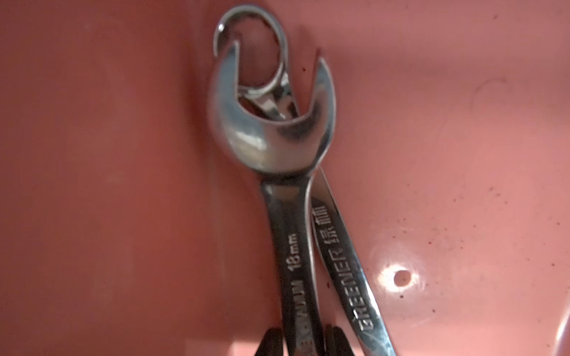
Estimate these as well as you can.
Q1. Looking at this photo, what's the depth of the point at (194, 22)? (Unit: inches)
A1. I'd say 2.8 inches.

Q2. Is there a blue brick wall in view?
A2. no

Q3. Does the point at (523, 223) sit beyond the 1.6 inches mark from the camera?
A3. yes

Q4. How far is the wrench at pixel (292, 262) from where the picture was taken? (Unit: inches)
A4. 2.8 inches from the camera.

